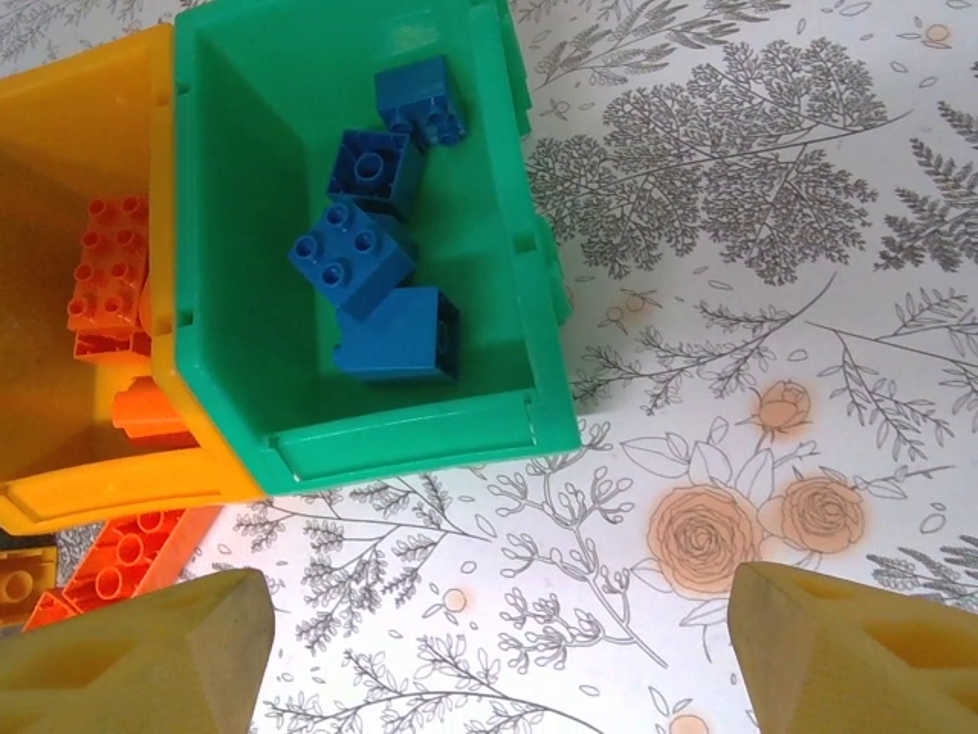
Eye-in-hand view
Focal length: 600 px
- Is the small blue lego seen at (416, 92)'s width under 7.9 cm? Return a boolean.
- True
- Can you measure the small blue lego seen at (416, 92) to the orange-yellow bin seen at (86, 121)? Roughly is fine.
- 14 cm
